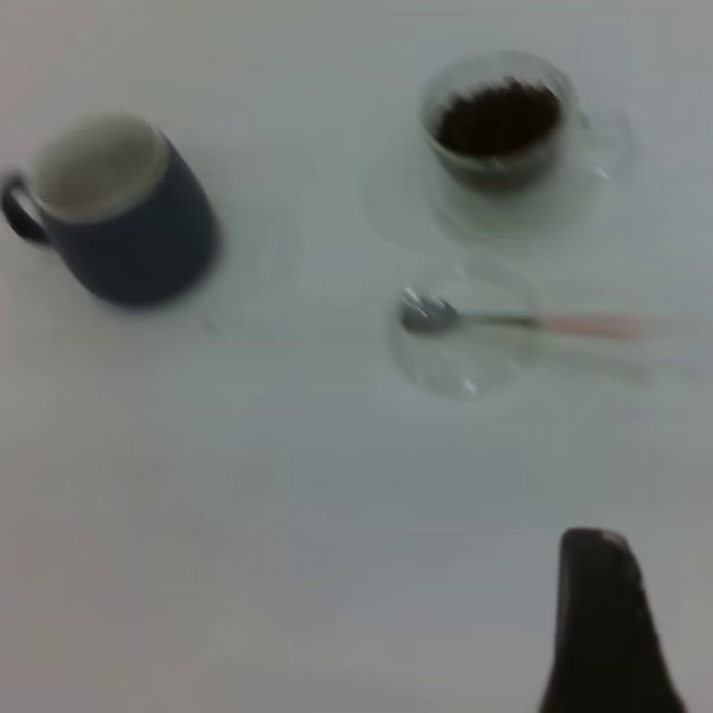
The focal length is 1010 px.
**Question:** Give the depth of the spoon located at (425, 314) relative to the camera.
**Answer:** It's roughly 565 millimeters from the lens.

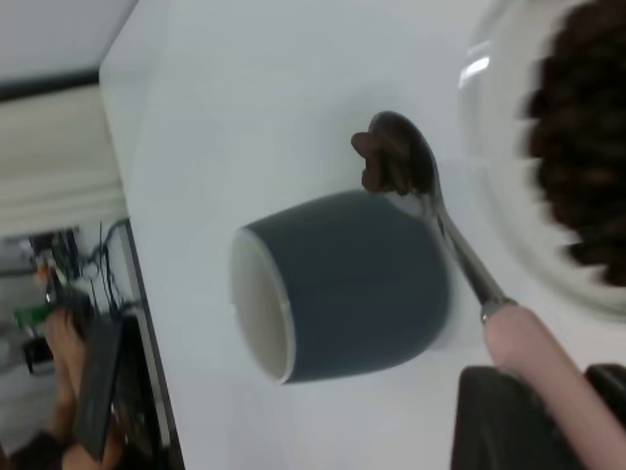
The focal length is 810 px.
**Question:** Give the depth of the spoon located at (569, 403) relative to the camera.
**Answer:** It's roughly 116 millimeters from the lens.

